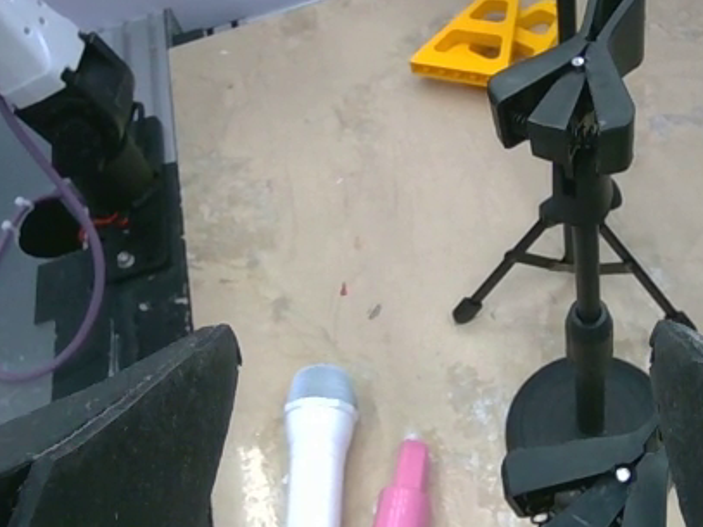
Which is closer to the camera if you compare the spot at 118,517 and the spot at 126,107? The spot at 118,517
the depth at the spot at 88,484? 0.088 m
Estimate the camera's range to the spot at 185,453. 0.119 m
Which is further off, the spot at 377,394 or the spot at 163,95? The spot at 163,95
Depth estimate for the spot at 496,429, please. 0.494 m
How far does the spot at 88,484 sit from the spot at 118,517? 0.008 m
